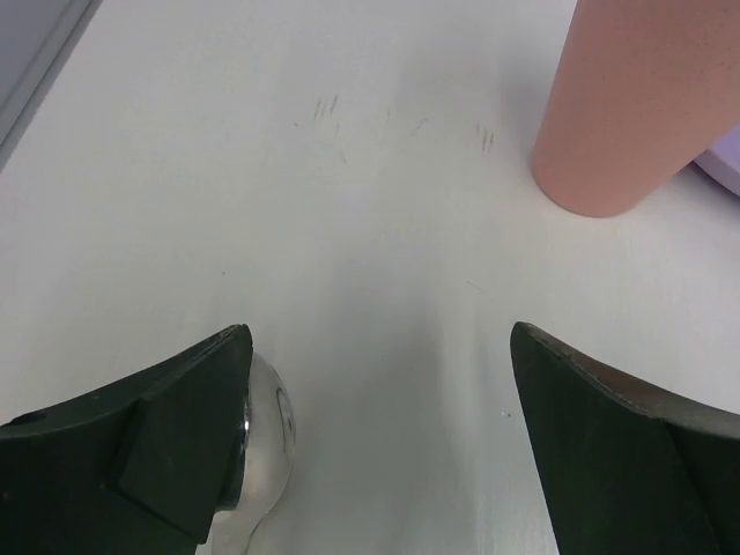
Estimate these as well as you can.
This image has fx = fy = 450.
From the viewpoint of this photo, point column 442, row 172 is 9.3 inches away.
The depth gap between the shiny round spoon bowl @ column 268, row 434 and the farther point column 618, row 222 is 2.1 inches.
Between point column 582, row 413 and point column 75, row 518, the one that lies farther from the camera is point column 582, row 413.
